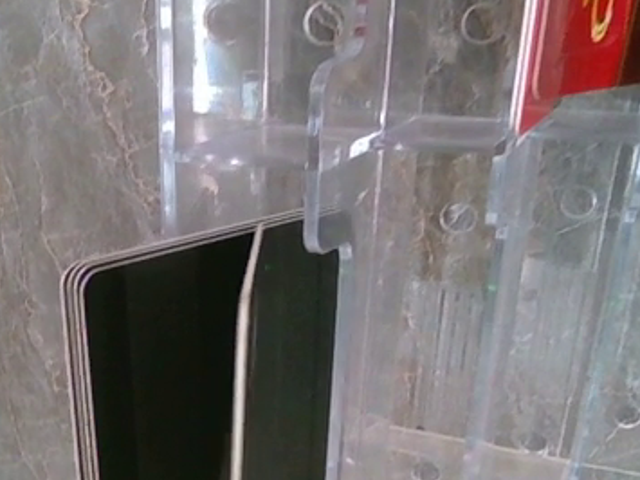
> Work out how far the point at (552, 143) is from the point at (411, 437). (Unit: millimeters) Use a full sentence.
As the crow flies, the point at (552, 143) to the point at (411, 437) is 93 mm.
> Give the 3D distance separating the point at (530, 222) and the point at (612, 284). (Unit: millimeters) Use a full sentence.
The point at (530, 222) and the point at (612, 284) are 26 mm apart.
> I'm checking: the point at (612, 284) further than 90 mm from the camera?
yes
> Distance of the point at (202, 179) from the lens? (Unit: millimeters) Use a full sentence.
From the viewpoint of this photo, the point at (202, 179) is 207 mm away.
